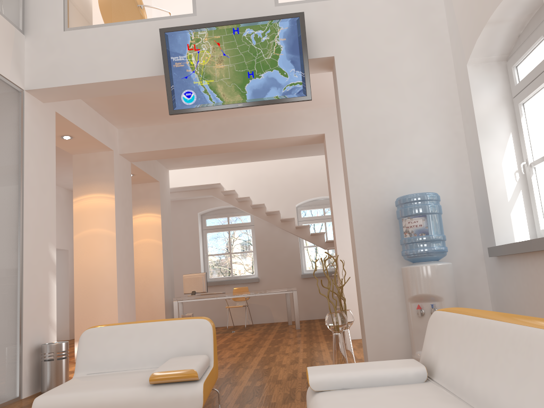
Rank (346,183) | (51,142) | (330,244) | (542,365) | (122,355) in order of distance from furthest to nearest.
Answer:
1. (330,244)
2. (51,142)
3. (346,183)
4. (122,355)
5. (542,365)

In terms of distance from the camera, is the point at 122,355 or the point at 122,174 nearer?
the point at 122,355

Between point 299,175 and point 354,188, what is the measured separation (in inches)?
261

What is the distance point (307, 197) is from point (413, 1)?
21.4 ft

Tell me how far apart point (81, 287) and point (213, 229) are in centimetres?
477

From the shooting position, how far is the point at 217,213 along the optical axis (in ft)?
37.2

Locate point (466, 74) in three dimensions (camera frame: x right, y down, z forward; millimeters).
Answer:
(1741, -1161, 4212)

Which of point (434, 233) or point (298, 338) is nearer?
point (434, 233)

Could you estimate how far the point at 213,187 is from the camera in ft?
33.6

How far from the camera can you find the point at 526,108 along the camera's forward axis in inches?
156

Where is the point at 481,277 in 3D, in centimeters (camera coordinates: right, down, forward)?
(186, 65, 418)

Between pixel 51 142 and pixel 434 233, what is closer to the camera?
pixel 434 233

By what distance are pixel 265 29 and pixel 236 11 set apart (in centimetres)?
53

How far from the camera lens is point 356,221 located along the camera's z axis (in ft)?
14.2

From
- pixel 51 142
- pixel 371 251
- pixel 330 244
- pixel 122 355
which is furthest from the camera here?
pixel 330 244

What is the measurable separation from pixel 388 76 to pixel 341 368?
3.18 meters

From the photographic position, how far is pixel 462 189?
170 inches

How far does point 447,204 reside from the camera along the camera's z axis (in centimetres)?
430

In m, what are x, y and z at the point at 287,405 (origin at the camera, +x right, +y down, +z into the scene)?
(0.11, 1.41, 3.30)

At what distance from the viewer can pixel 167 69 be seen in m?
4.53

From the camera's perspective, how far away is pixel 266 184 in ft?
36.1

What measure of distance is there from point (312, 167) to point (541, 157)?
291 inches

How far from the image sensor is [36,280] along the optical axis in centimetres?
470
